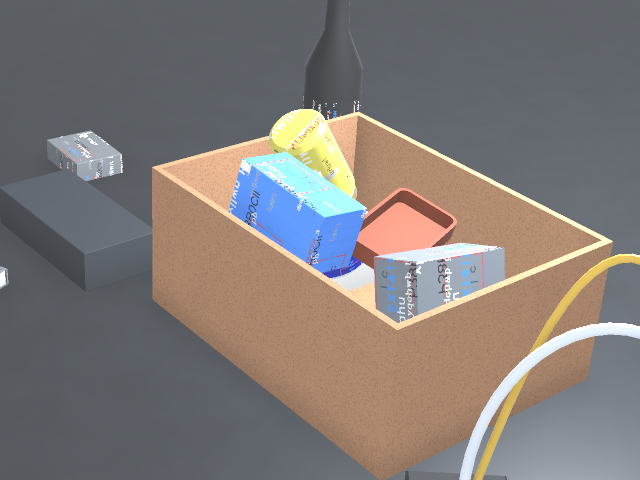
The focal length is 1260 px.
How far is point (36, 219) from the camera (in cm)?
152.1
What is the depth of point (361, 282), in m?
1.509
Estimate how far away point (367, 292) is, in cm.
150.1
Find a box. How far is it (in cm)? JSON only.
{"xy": [85, 155], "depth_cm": 173.0}
